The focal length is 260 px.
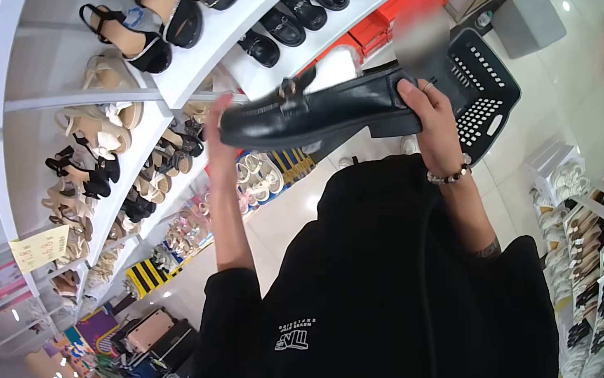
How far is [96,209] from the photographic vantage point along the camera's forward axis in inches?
27.45

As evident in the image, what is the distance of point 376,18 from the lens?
2.773 feet

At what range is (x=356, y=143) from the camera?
4.704 ft

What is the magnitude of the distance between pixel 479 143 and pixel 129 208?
1.560 meters

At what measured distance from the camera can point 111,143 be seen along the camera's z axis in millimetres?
478

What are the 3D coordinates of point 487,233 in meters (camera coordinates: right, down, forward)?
(0.268, 0.070, 0.295)

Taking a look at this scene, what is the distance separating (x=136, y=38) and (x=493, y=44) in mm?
1676

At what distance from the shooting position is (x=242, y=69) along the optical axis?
79.1 cm

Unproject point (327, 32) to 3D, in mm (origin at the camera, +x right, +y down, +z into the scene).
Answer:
(81, -491, 691)

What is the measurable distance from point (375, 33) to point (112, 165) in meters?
1.106

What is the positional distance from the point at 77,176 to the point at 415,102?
2.999ft

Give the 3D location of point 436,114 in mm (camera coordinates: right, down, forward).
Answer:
(145, -77, 237)

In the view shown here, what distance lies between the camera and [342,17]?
65.7 cm

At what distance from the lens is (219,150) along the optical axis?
38.1cm

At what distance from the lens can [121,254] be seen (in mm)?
1312

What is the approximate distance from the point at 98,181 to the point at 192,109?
0.439m

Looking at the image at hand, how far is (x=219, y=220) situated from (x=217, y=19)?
371mm

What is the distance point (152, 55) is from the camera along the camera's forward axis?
15.59 inches
